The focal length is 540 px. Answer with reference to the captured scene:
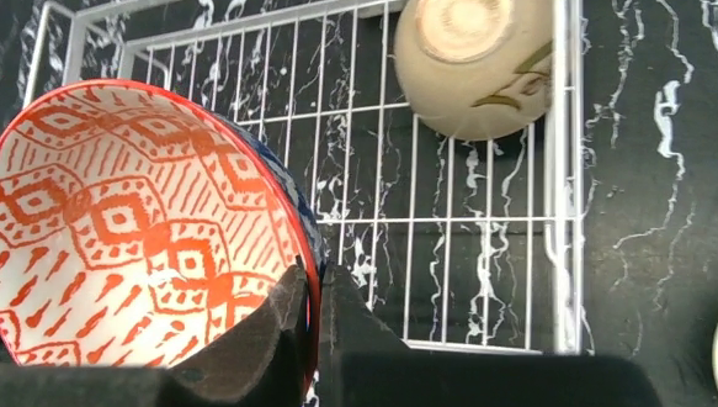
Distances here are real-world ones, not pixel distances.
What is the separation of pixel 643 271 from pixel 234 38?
40.8cm

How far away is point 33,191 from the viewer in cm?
16.7

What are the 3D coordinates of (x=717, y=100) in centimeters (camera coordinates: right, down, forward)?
(23.1, -6.6, 35.0)

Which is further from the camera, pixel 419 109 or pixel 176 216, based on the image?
pixel 419 109

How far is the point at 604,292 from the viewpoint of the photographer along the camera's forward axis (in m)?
0.36

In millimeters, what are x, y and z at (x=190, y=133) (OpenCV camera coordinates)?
(-53, -22, 166)

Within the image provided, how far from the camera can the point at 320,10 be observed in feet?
1.42

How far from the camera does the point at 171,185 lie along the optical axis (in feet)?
0.59

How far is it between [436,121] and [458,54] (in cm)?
5.1

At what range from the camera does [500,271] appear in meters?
0.38

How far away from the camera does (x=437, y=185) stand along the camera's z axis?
0.41 m

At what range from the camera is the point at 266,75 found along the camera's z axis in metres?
0.50

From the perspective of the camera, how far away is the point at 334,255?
1.437ft

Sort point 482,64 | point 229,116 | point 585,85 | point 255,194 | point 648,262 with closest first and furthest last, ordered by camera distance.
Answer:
point 255,194 < point 482,64 < point 648,262 < point 585,85 < point 229,116

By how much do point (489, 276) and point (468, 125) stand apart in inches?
4.57

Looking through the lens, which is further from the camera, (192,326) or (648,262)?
(648,262)

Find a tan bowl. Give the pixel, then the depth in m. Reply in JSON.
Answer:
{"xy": [473, 42], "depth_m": 0.306}

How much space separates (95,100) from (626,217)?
330 millimetres
